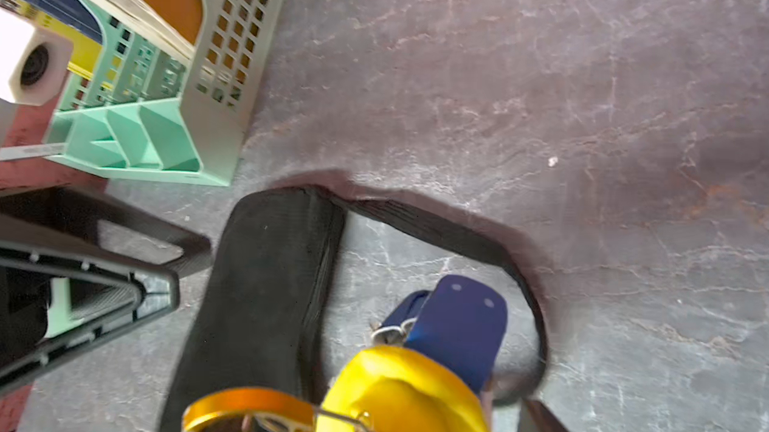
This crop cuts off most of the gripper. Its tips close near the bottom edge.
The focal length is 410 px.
Is the strap at [411, 220] right of the gripper or left of it? Reply in plain English. -> It's right for the strap at [411, 220].
If I wanted my jaws lined up with the black bag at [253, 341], how far would I slide sideways? Reply in plain English. -> Just about 0.111 m to the left.
Estimate how much forward motion is left before the fingertips come level with the strap at [411, 220]. Reply in plain English. -> 0.237 m.
In the direction the gripper is pointing, how far off is the black bag? Reply in plain English. -> Roughly 0.204 m.
